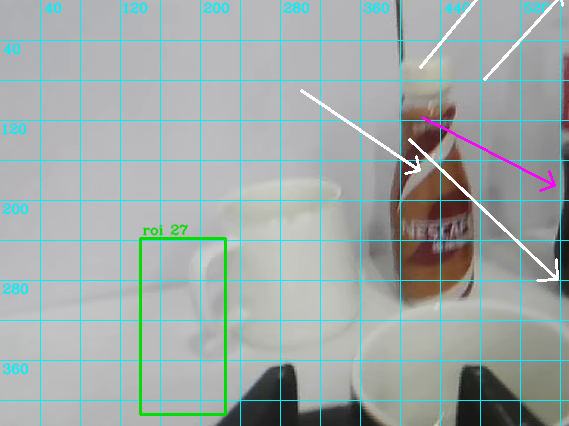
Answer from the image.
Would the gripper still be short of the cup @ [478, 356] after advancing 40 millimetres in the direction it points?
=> Yes
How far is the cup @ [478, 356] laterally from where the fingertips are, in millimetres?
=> 41 millimetres right
